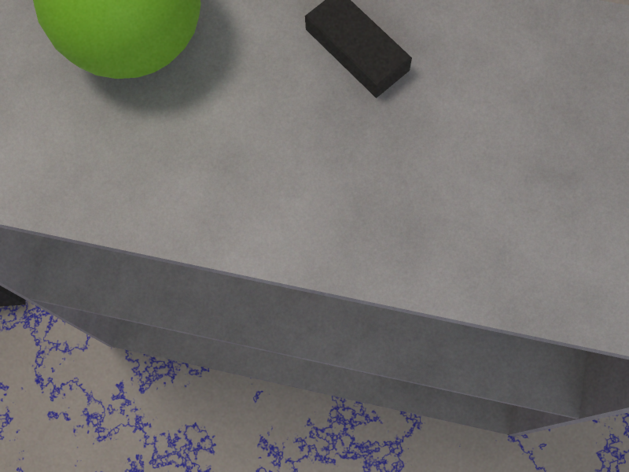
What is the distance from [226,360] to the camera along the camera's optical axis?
2.901 feet

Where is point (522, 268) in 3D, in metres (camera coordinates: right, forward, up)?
(0.104, 0.381, -0.016)

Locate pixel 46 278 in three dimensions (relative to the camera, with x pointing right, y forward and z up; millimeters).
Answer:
(-230, 653, -36)

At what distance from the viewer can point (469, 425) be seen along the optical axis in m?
0.85

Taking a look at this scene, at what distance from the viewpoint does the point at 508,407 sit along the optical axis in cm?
86.0

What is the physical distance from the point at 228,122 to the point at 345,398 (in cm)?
53.1

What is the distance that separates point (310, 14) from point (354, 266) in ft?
0.46

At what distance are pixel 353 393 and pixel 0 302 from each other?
1.410 ft

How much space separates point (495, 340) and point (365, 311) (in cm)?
10.9

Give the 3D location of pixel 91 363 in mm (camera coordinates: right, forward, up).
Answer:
(-262, 895, -150)

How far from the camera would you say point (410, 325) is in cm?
63.2

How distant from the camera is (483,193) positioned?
15.48 inches

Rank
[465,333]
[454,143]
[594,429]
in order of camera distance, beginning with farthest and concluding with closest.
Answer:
[594,429]
[465,333]
[454,143]

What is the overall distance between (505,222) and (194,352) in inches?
22.50

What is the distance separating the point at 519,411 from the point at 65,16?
25.43 inches

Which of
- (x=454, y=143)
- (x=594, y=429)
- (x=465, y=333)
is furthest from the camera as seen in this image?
(x=594, y=429)

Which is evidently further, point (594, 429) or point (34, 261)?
point (594, 429)

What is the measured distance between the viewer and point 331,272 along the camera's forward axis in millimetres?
383

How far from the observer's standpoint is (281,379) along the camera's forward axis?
87.6cm

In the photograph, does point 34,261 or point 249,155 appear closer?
point 249,155

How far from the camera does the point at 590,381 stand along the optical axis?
23.43 inches

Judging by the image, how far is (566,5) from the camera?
425 mm

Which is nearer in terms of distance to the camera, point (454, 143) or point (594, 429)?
point (454, 143)
